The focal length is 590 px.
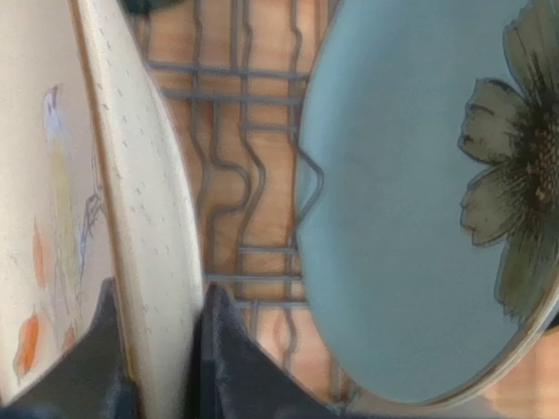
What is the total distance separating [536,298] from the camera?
0.599 feet

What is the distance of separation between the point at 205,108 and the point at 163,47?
4.3cm

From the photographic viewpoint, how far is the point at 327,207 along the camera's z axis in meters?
0.322

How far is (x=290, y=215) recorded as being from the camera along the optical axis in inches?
13.89

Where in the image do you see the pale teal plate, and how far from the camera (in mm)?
[405,164], 268 mm

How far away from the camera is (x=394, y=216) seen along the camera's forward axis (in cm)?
27.2

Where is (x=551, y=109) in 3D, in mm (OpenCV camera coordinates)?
(78, -29, 189)

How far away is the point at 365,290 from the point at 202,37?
0.565 ft

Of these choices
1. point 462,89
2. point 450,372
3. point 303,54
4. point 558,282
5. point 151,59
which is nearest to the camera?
point 558,282

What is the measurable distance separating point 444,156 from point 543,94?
2.15 inches

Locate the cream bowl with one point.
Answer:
(64,124)

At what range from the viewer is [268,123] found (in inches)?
13.89

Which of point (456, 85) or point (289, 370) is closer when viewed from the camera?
point (456, 85)

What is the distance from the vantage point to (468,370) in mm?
207

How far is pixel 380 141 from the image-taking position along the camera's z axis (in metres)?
0.286

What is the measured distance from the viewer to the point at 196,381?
0.108m

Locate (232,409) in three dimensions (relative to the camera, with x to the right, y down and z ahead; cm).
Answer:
(-0.6, 2.5, 7.3)

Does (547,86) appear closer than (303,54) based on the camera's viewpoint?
Yes

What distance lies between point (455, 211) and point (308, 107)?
12.8cm
